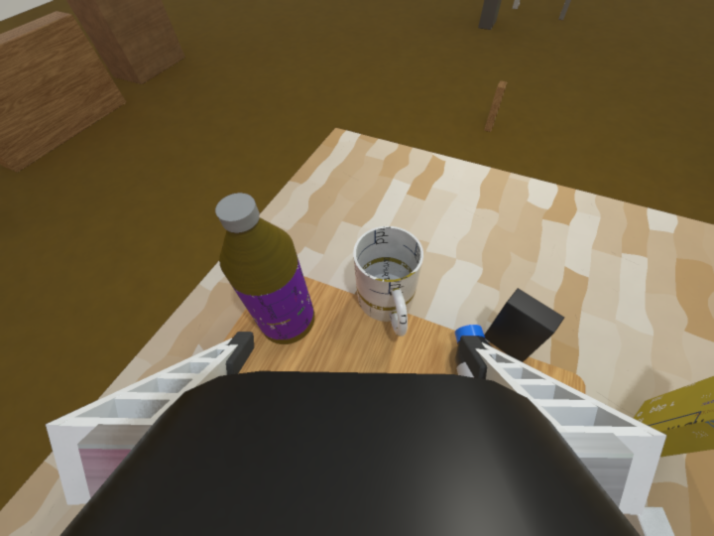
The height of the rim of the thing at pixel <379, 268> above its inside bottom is 9.0 centimetres.
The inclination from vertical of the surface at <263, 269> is 29 deg.
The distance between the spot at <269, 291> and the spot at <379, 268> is 17.4 centimetres.
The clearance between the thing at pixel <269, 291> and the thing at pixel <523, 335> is 20.1 centimetres.
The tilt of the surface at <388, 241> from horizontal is 90 deg.
